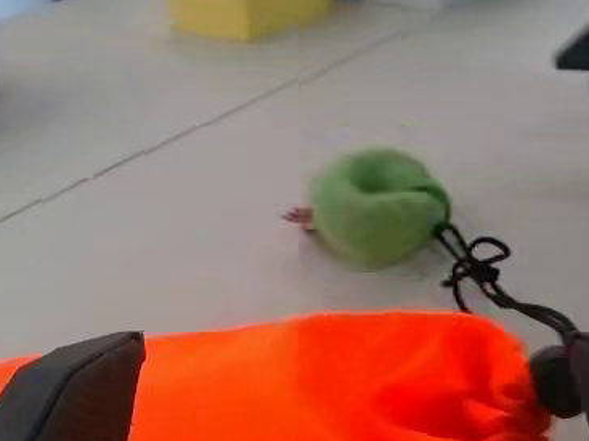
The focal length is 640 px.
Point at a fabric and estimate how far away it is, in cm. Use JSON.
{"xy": [379, 206], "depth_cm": 23.0}
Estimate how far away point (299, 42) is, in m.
0.472
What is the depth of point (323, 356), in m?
0.148
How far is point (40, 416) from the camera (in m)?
0.069
